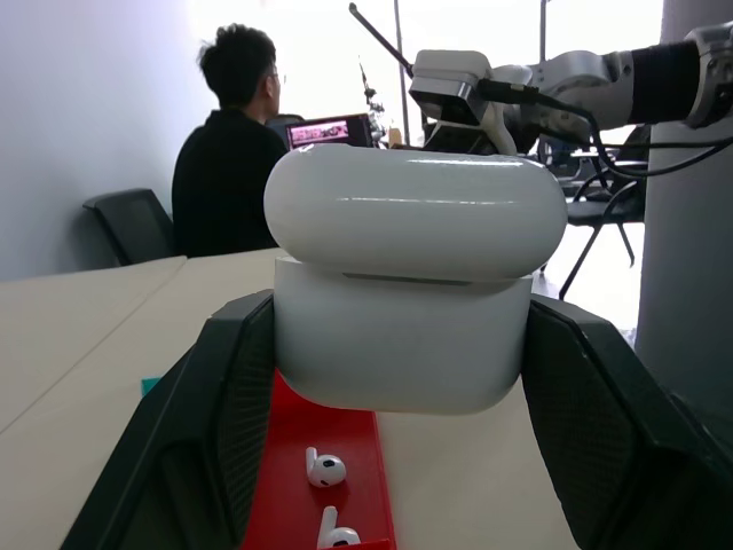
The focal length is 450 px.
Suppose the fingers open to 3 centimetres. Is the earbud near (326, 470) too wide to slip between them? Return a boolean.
false

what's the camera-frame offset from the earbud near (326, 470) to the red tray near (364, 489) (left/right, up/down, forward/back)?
2 centimetres right / 1 centimetre down / 0 centimetres forward

